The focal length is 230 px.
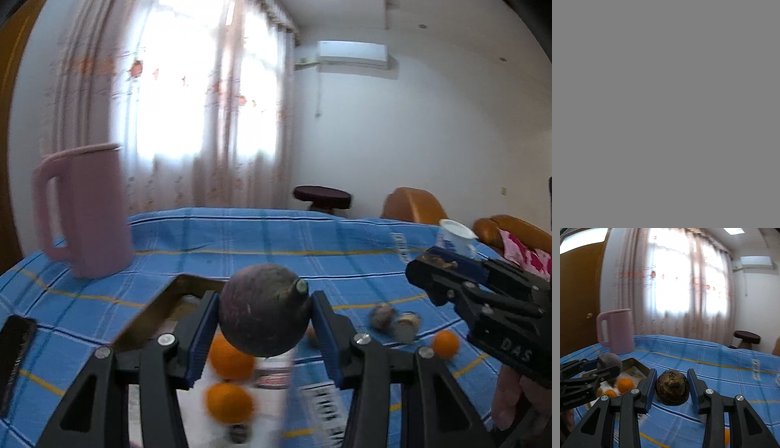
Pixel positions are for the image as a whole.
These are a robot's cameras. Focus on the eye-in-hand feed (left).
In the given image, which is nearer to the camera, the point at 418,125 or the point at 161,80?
the point at 161,80

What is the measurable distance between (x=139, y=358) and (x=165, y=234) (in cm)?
38.4

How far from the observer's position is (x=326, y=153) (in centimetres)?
248.0

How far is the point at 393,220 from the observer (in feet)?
1.684

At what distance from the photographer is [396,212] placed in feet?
5.298

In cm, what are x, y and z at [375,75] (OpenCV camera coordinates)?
(116.6, -171.9, 198.8)

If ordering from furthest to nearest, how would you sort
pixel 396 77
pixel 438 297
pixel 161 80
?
pixel 396 77, pixel 161 80, pixel 438 297

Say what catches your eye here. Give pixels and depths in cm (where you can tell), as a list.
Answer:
- pink jug (86,212): 25.0 cm
- open metal tin (148,311): 18.9 cm
- dull purple round fruit (263,310): 9.4 cm
- black phone (8,359)

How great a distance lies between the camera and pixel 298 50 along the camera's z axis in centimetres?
218.2

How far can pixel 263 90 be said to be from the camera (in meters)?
1.816

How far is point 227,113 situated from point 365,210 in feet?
5.971

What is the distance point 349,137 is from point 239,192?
145.5 centimetres

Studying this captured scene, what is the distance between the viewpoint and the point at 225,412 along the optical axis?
114mm

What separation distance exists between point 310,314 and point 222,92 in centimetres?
153.4

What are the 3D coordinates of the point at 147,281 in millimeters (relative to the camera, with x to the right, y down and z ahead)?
(-194, 85, 291)

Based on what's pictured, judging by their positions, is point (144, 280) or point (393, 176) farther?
point (393, 176)

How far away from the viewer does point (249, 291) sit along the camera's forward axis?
98 millimetres

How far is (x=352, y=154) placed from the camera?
7.793 ft
